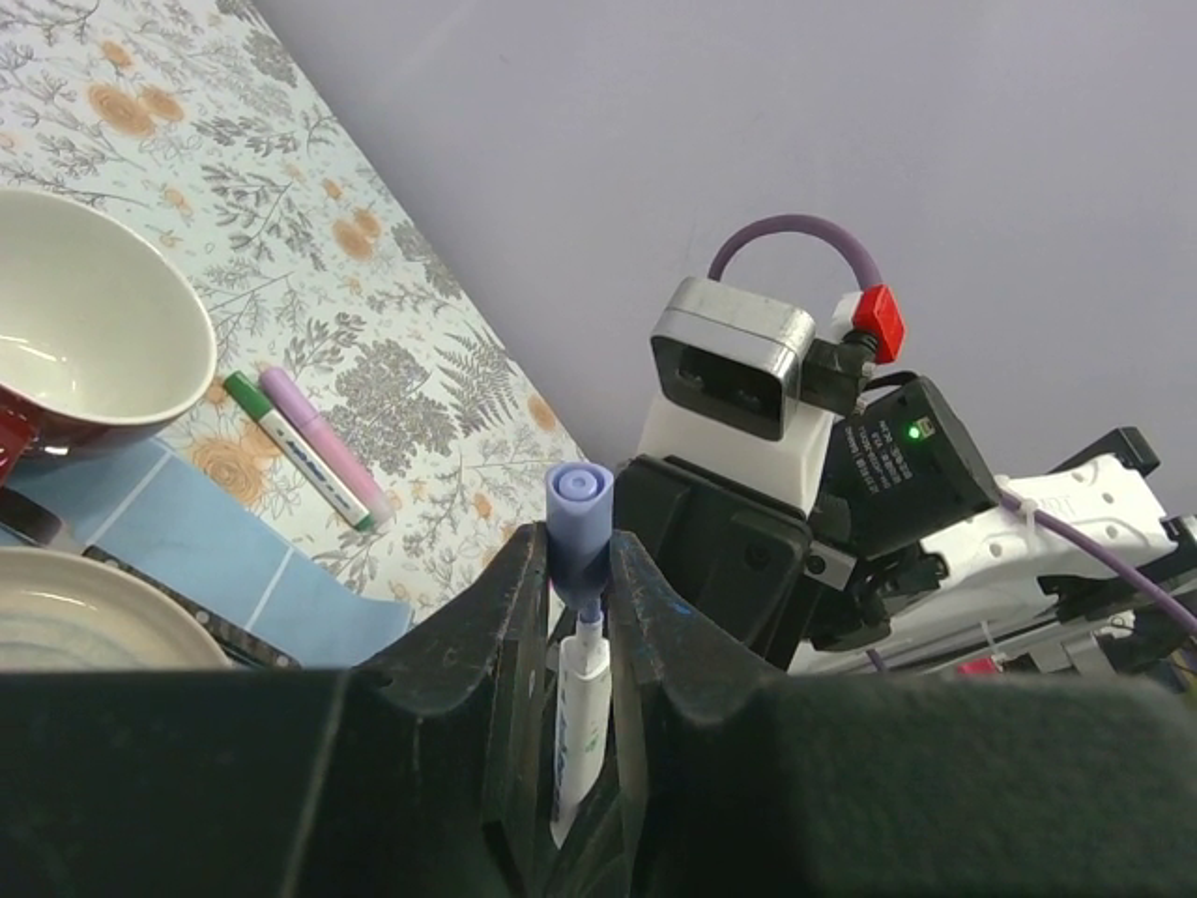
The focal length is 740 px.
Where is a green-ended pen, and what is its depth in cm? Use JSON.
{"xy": [244, 391], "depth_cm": 43.3}
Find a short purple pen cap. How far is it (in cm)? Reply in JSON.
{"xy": [580, 487], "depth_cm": 13.3}
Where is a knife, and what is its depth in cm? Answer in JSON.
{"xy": [30, 522], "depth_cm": 31.0}
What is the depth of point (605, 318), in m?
0.744
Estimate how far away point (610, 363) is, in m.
0.760
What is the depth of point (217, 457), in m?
0.406
